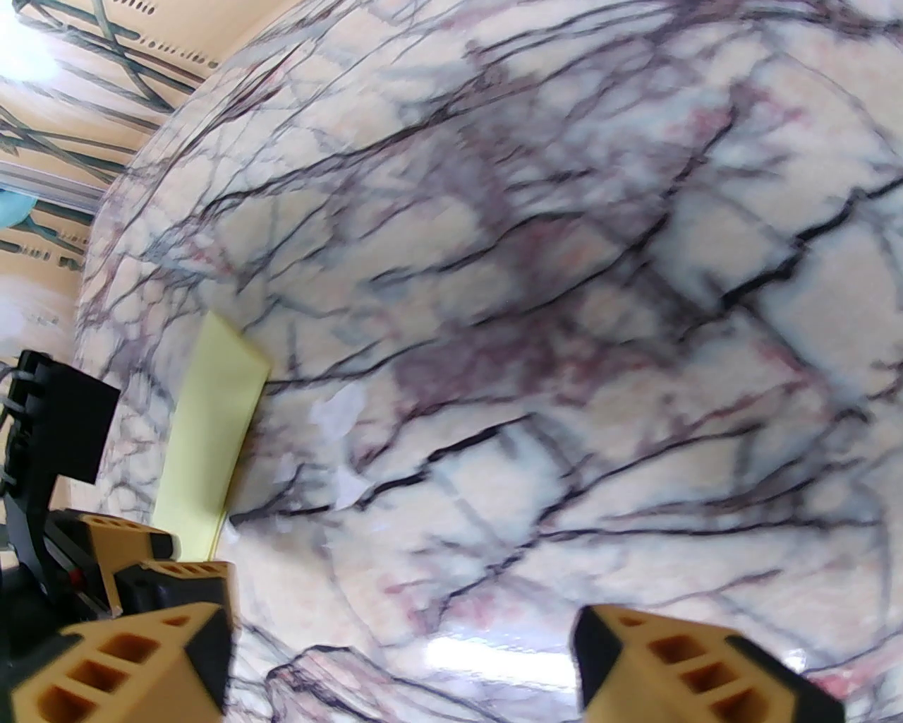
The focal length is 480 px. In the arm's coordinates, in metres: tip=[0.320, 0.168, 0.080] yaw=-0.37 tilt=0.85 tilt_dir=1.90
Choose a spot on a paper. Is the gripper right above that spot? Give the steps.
Paper: at (227, 373)
Where the gripper would land: (552, 528)
Error right in the picture ≈ -0.205 m
Error up in the picture ≈ 0.072 m
Picture right, in the arm's axes = (cos(yaw), sin(yaw)) = (cos(-0.37), sin(-0.37)) = (0.932, -0.362)
Picture up, in the arm's axes = (-sin(yaw), cos(yaw)) = (0.362, 0.932)
Move = error right * picture right + error up * picture up = -0.205 * (0.932, -0.362) + 0.072 * (0.362, 0.932) = (-0.165, 0.141) m
New position = tip + move = (0.320, 0.168) + (-0.165, 0.141) = (0.155, 0.309) m
Distance to move = sqrt((-0.165)^2 + 0.141^2) = 0.217 m
Lined up (within 0.02 m)? 0.217 >= 0.02, so no
